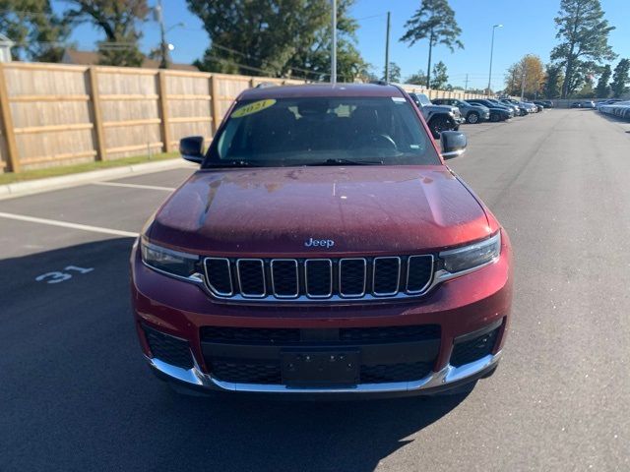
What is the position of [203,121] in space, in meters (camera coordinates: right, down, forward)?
(-3.70, -3.80, 16.36)

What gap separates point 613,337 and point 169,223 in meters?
3.17

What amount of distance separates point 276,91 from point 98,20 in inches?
1821

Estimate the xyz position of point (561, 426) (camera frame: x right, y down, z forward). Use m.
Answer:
(1.30, 1.01, 2.61)

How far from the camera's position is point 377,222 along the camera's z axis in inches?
90.4

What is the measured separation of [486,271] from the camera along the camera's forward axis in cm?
237

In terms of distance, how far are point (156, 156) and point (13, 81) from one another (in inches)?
153

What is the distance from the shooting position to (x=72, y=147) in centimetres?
1215

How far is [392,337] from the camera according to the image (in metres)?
2.18

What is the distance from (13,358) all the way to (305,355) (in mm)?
2442

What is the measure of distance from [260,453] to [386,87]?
10.4 feet

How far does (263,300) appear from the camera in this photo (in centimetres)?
220

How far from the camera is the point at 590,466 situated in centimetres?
232

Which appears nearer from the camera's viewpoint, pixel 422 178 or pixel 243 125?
pixel 422 178

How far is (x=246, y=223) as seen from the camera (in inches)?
91.7

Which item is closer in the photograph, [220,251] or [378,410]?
[220,251]

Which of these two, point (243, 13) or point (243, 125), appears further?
point (243, 13)

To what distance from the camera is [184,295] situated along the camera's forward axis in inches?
89.2

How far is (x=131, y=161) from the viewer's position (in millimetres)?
12672

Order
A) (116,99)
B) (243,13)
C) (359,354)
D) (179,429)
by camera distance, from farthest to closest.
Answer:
(243,13) → (116,99) → (179,429) → (359,354)

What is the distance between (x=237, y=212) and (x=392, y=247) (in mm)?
793

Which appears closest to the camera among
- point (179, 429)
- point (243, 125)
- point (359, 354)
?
point (359, 354)

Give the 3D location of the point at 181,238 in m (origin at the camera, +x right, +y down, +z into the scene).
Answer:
(-0.63, 0.01, 2.34)
